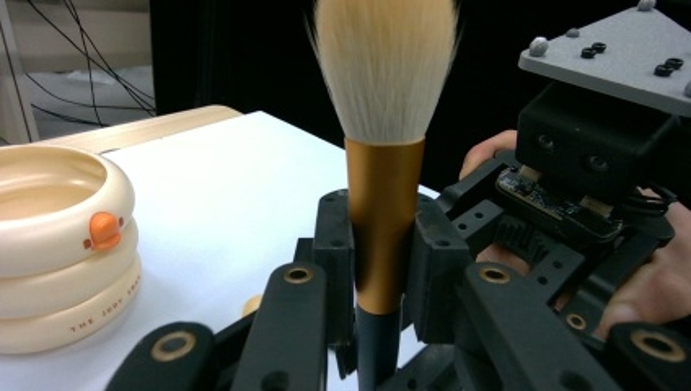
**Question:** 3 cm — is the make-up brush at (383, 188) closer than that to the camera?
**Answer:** no

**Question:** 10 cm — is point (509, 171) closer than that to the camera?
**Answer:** no

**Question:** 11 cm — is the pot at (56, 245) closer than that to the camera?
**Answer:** no

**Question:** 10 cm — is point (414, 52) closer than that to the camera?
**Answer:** yes

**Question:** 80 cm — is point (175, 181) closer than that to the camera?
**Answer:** yes

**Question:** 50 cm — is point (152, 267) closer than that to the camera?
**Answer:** yes

